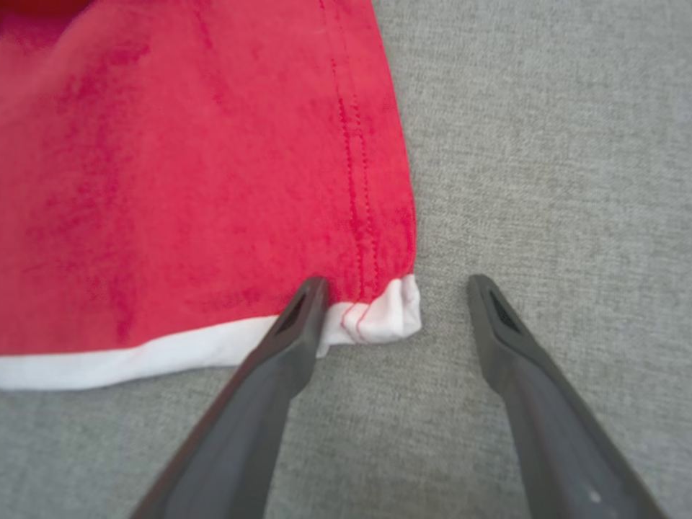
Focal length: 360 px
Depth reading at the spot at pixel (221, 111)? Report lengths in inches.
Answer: 4.7 in.
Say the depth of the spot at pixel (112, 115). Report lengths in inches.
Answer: 4.8 in.
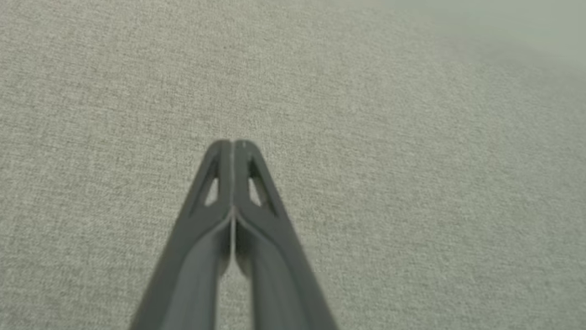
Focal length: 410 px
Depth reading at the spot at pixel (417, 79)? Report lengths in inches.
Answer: 12.9 in.
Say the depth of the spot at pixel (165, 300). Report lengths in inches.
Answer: 2.4 in.
